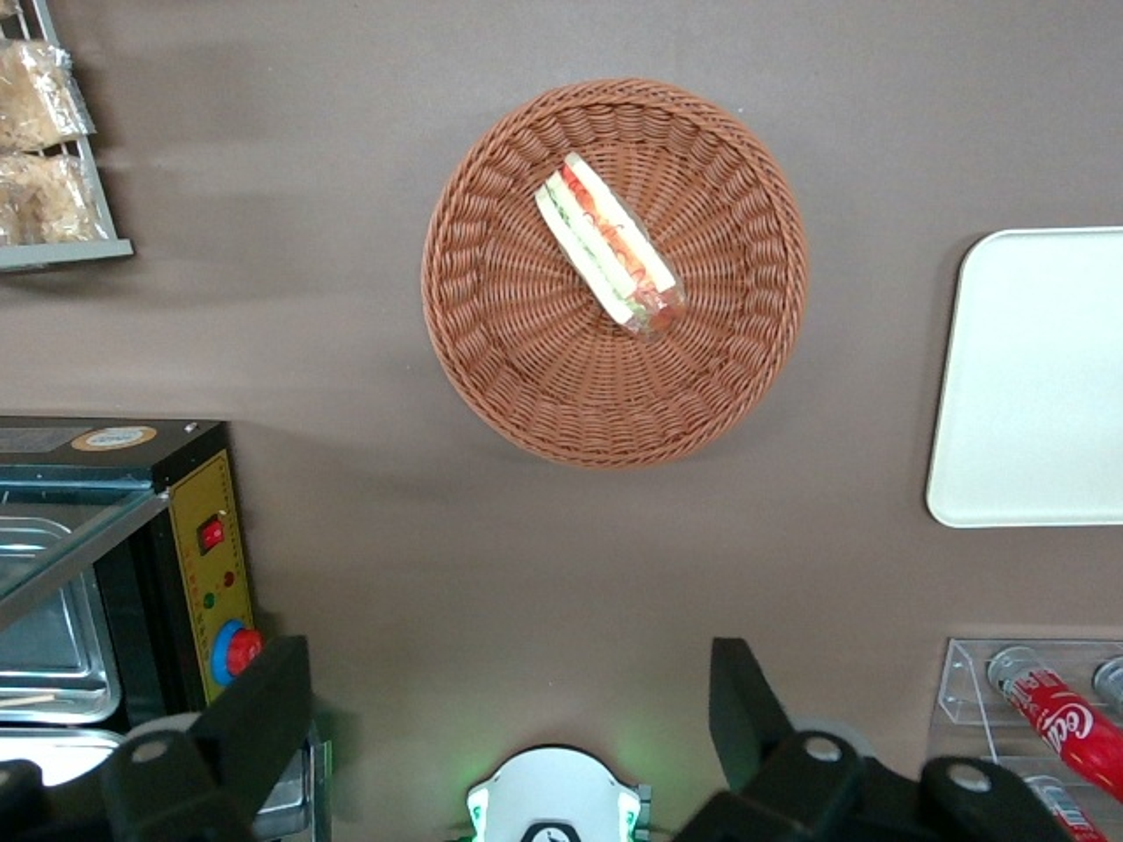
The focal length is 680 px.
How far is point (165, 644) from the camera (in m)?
0.547
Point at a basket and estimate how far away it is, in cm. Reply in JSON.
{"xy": [527, 351], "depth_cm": 57.9}
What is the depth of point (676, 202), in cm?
53.2
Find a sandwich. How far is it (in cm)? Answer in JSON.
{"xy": [607, 246], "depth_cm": 46.2}
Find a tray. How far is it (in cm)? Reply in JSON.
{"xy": [1034, 388], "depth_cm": 58.8}
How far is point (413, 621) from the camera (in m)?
0.684
